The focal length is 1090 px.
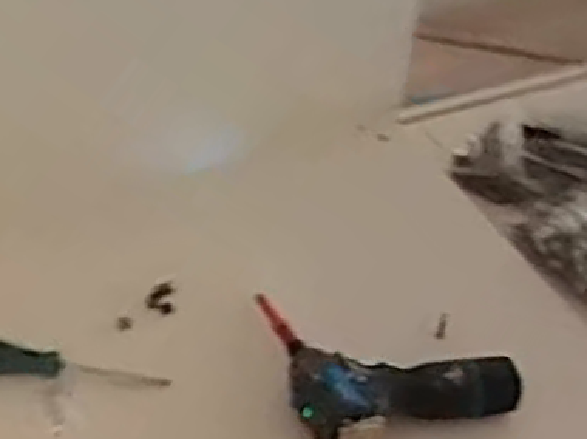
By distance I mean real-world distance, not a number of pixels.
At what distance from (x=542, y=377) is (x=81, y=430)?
18.36 inches

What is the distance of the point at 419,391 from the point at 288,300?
0.186 metres

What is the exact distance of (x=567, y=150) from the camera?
54.12 inches

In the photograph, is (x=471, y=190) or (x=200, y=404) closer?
(x=200, y=404)

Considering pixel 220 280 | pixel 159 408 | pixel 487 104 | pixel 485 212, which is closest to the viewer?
pixel 159 408

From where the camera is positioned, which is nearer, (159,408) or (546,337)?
(159,408)

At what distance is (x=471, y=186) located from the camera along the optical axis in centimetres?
136.1

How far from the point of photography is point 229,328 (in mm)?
1090

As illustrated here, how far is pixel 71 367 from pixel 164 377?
0.286 ft

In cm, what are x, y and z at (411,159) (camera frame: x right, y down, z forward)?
(14.9, -7.5, 137.5)

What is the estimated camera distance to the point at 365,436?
3.204ft

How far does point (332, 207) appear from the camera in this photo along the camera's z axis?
1.177m

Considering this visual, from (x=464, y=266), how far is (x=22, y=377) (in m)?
0.480

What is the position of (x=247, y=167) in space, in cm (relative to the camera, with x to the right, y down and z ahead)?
(-5.0, -5.7, 119.4)

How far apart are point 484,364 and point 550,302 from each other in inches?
7.19

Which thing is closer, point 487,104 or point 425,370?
point 425,370

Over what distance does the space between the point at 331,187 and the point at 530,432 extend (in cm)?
34.0

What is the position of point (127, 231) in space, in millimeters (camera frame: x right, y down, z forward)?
(-169, 12, 1110)

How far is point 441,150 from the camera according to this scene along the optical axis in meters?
1.411

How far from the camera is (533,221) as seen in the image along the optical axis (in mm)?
1304

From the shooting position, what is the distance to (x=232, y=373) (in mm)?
1051

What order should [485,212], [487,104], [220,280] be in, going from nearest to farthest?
[220,280], [485,212], [487,104]

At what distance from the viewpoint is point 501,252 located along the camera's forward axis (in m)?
1.235
